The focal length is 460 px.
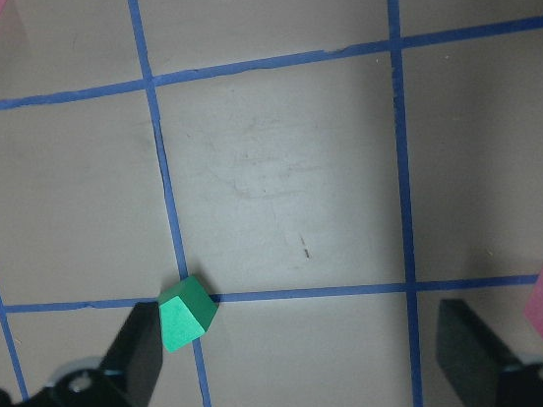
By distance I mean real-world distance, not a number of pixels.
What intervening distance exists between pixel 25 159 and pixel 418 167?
413mm

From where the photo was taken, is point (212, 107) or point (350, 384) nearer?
point (212, 107)

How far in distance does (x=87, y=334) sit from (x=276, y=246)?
25.9 cm

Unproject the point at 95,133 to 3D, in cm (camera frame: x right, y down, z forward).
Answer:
(-18.4, -7.4, 47.7)

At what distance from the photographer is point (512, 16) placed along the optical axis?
15.56 inches

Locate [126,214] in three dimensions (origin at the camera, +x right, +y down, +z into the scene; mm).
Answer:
(-157, 12, 496)

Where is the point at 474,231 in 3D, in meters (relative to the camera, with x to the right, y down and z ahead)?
(0.196, 0.027, 0.448)

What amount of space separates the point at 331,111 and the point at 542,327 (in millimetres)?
275

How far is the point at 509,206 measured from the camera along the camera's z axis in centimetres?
43.7

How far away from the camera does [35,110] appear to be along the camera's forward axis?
48.0cm

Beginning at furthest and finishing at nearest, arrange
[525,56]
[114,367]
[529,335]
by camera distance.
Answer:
[529,335], [525,56], [114,367]

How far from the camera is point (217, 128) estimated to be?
45.8cm

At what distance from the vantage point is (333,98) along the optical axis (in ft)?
1.43

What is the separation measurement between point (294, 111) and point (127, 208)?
0.21m

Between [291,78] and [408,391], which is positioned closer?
[291,78]

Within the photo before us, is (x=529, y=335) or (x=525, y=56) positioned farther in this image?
(x=529, y=335)

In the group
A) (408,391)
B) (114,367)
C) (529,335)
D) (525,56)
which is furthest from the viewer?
(408,391)

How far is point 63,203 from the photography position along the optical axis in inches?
19.83

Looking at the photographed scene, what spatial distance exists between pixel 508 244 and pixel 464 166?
0.09 m

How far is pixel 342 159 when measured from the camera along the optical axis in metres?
0.45

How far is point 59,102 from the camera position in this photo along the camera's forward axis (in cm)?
47.4

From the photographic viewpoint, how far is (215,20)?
0.43 meters

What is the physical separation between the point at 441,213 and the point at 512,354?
0.35 metres
